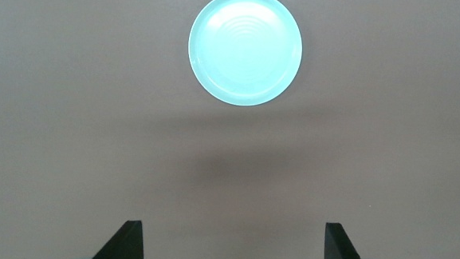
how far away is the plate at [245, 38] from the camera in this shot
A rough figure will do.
Approximately 51 centimetres
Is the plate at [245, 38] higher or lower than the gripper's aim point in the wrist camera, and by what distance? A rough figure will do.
Up by 15 centimetres
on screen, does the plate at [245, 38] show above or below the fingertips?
Above
